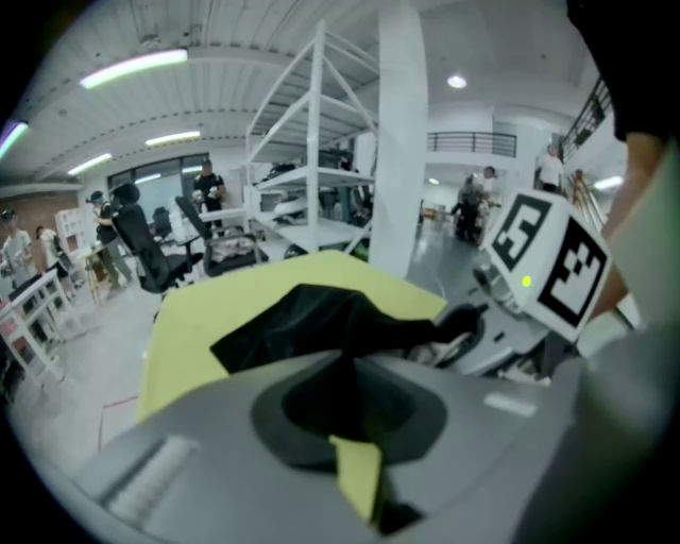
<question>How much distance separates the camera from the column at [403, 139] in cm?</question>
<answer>I'd say 72 cm.</answer>
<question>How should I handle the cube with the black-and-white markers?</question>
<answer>Gently, without covering or scratching its patterns</answer>
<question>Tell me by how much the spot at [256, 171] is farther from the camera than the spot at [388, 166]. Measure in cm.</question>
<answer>Looks like 321 cm.</answer>
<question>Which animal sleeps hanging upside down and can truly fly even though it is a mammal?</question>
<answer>A bat is a flying mammal that sleeps hanging upside down.</answer>
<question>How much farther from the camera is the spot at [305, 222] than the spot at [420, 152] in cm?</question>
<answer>It's 60 cm farther away.</answer>
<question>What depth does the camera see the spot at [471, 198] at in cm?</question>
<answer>Depth: 235 cm.</answer>
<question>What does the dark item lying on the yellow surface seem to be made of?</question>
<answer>Soft black fabric</answer>
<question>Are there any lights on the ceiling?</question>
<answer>Yes, several</answer>
